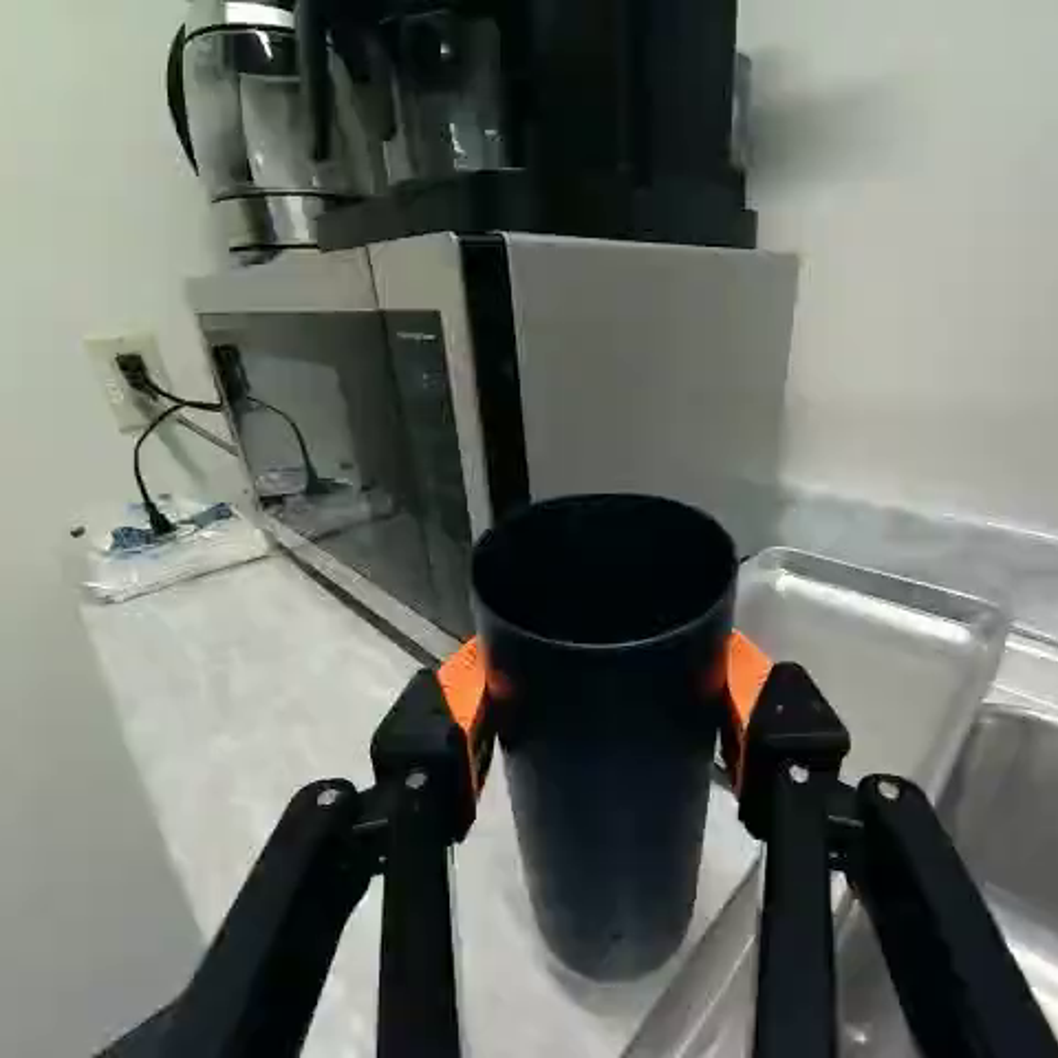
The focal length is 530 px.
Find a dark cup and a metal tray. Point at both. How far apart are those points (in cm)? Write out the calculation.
Dark cup: at (598, 794), depth: about 13.6 cm
Metal tray: at (867, 673), depth: about 42.3 cm
Difference in the image plane: about 21.9 cm
Depth difference = 42.3 - 13.6 = 28.7 cm
Straight-line distance = sqrt(difference in the image plane^2 + depth difference^2) = sqrt(21.9^2 + 28.7^2) = 36.1 cm
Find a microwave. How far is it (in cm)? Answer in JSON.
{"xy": [649, 364], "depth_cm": 35.6}
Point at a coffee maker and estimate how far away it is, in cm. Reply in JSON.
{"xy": [538, 111], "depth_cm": 36.4}
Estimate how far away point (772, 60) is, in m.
0.485
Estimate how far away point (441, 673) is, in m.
0.156
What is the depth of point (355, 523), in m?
0.446
